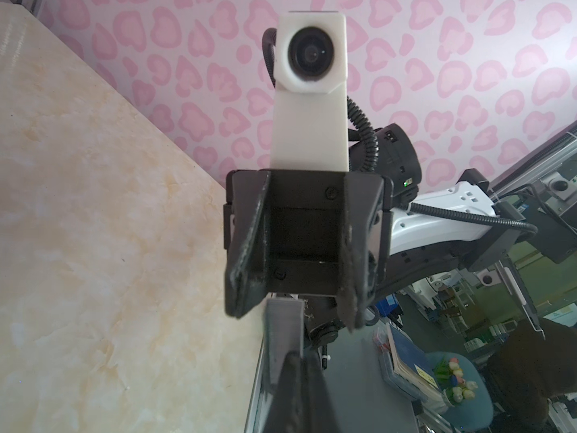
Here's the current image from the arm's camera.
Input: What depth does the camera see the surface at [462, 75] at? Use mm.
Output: Approximately 554 mm
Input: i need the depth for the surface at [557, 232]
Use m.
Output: Approximately 0.481 m
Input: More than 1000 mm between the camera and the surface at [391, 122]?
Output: Nope
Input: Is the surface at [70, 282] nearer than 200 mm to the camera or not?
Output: Nope
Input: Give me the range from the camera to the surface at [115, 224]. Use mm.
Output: Approximately 420 mm
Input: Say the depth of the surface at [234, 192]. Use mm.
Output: Approximately 131 mm
